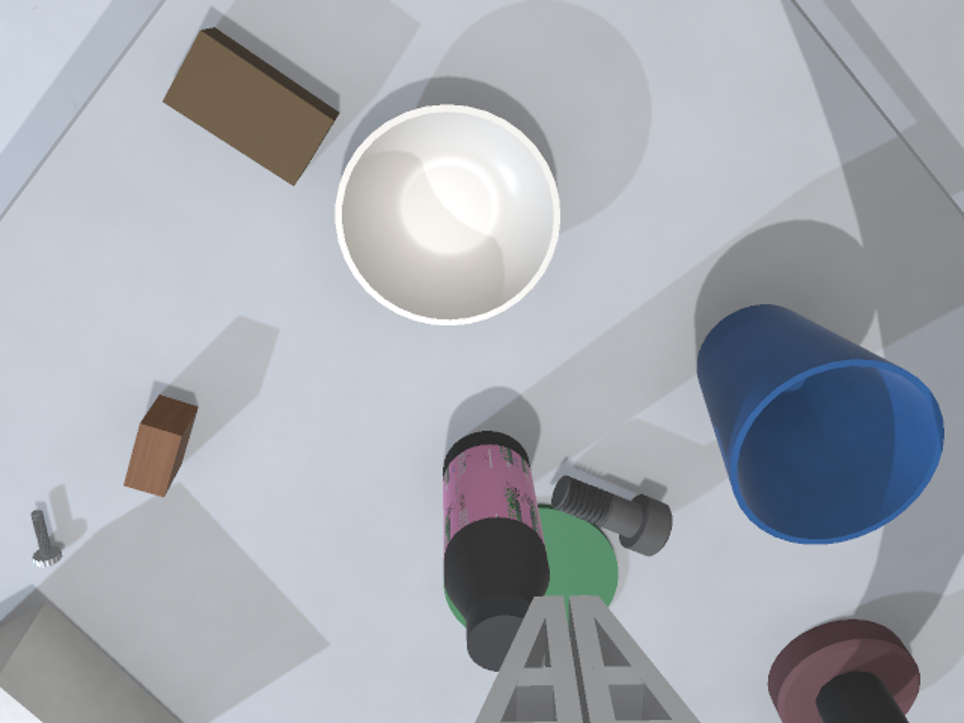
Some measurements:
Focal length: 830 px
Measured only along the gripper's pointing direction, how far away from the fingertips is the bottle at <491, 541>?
20.0 cm
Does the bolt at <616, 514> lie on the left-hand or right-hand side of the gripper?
right
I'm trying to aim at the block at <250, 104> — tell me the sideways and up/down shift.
left 11.2 cm; up 3.9 cm
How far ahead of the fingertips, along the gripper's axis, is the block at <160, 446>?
25.7 cm
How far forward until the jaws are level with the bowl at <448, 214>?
29.1 cm
